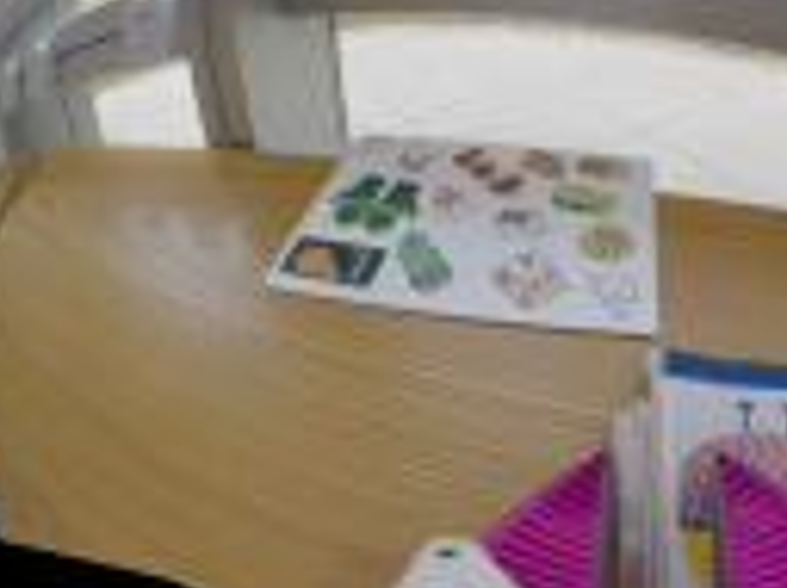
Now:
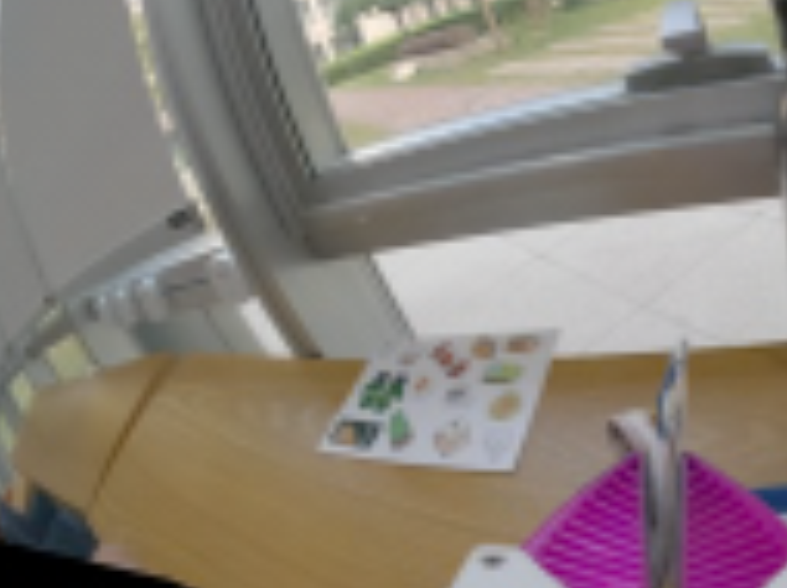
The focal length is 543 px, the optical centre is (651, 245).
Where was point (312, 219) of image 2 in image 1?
out of view
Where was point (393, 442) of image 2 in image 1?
[414, 280]
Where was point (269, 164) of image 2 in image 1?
out of view
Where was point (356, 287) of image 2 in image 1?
[312, 59]
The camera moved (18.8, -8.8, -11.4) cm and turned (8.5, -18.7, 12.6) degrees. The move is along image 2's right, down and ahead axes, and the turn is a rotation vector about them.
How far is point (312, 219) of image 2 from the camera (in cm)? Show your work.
Match in image 1: out of view, so can't triangulate
Estimated depth: about 47.7 cm
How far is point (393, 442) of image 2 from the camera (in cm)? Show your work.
Match in image 1: (414, 280)
Lens distortion: too large to triangulate
Estimated depth: about 38.5 cm
